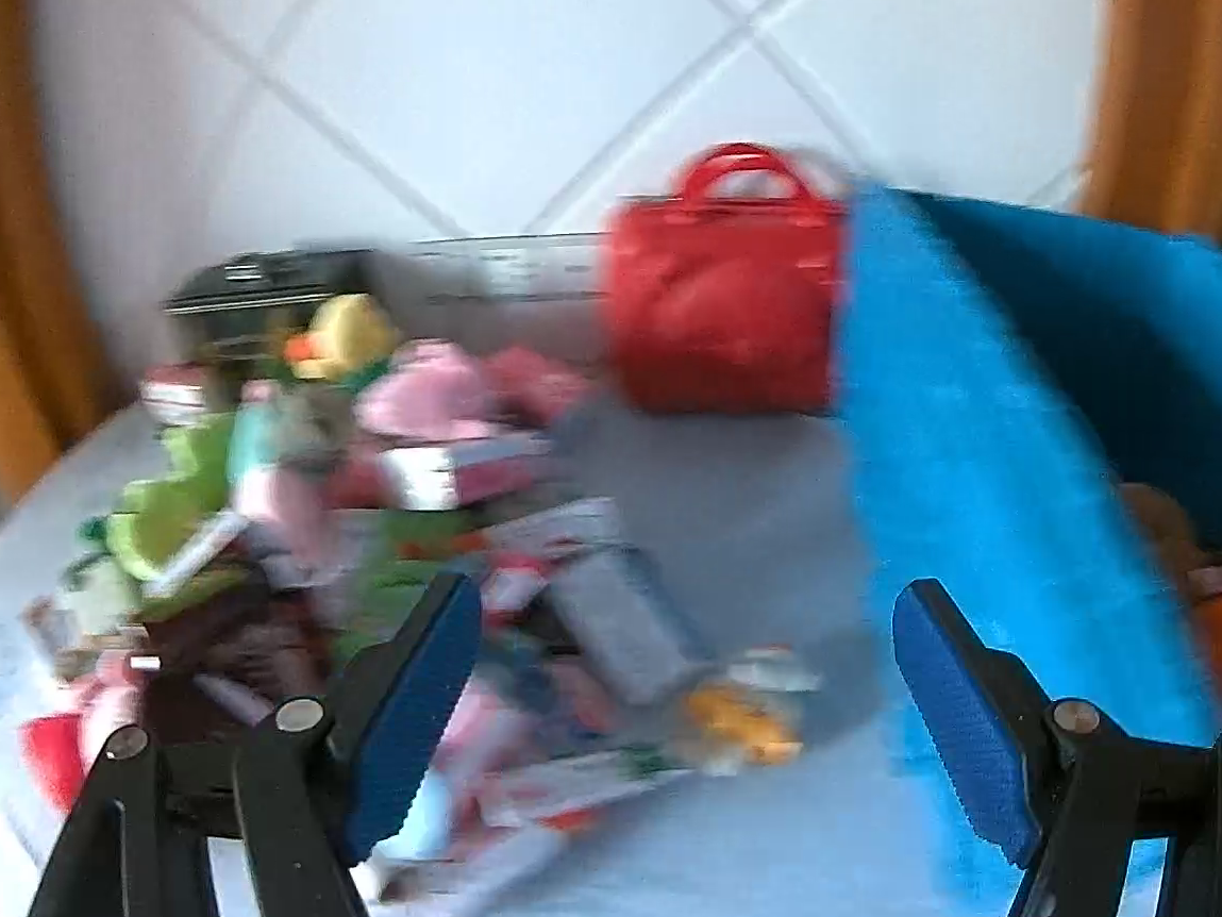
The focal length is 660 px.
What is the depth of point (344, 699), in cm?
7.3
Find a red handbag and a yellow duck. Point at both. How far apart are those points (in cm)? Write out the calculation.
Red handbag: at (722, 287), depth ≈ 64.3 cm
Yellow duck: at (350, 336), depth ≈ 61.8 cm
Gap across the image ≈ 38.9 cm
Depth gap = 64.3 - 61.8 = 2.5 cm
Straight-line distance = √(gap across the image² + depth gap²) = √(38.9² + 2.5²) = 39.0 cm
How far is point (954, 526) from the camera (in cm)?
30.1
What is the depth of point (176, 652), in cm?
31.6
